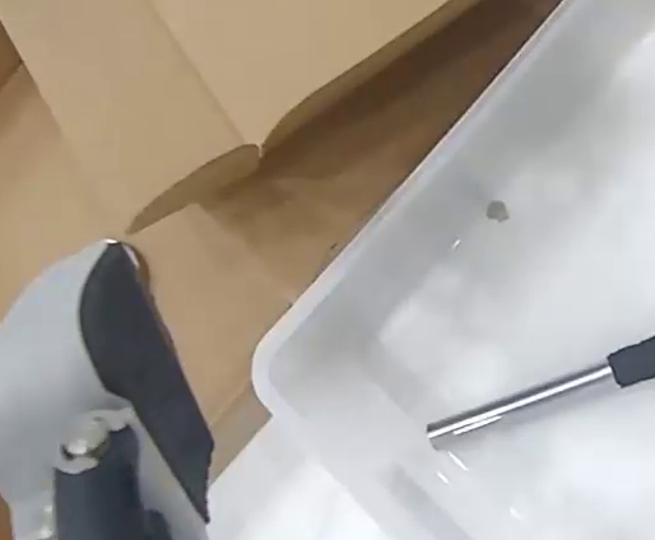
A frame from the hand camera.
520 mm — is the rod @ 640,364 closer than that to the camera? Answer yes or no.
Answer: Yes
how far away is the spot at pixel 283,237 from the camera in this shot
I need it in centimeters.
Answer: 30.5 cm
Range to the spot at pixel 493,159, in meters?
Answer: 0.304 m
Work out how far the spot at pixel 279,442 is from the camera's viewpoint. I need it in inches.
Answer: 14.5 in
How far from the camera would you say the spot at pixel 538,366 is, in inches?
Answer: 12.6 in
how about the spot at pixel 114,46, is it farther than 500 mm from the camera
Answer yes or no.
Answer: No
